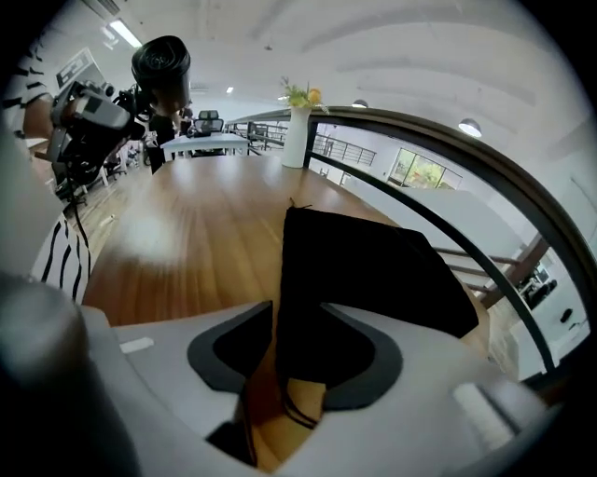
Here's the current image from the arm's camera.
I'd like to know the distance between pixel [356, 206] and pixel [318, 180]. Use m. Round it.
The distance is about 0.20 metres.
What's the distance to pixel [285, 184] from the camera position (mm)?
406 millimetres.
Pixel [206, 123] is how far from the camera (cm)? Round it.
Maybe 192 centimetres.
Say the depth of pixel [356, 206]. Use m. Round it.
0.38 metres.
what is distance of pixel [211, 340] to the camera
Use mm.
It's 52 millimetres away.
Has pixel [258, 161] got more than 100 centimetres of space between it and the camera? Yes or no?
No
